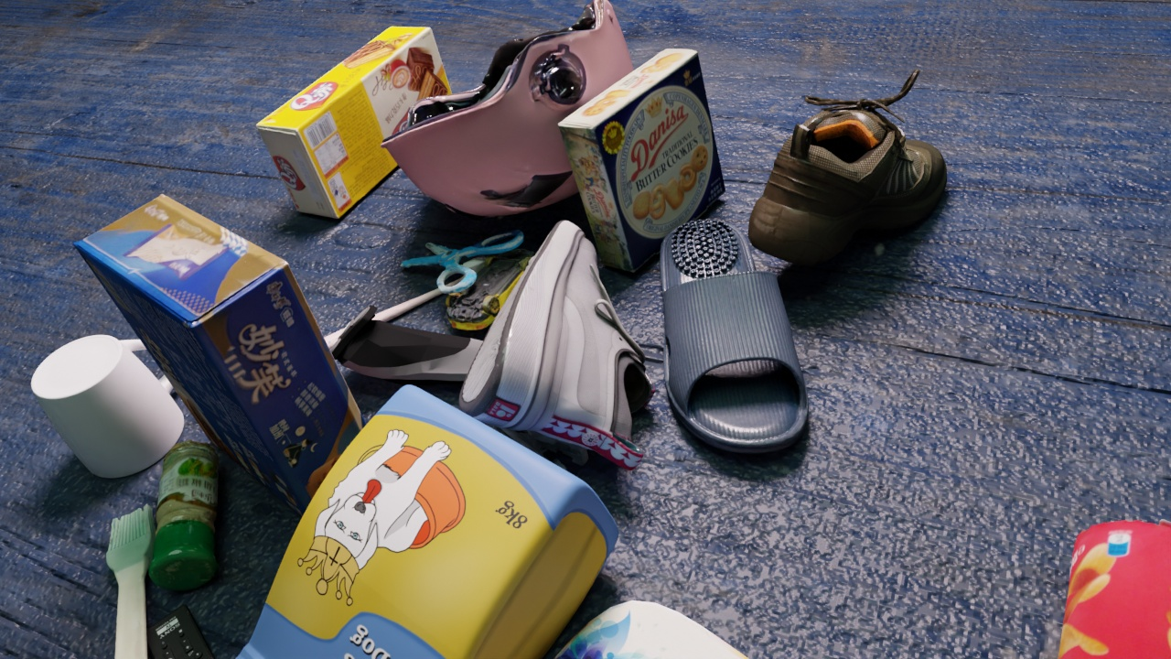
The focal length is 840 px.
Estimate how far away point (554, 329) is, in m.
0.598
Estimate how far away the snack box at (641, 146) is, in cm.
74.5
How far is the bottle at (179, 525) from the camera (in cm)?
60.2
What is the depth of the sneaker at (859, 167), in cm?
70.1
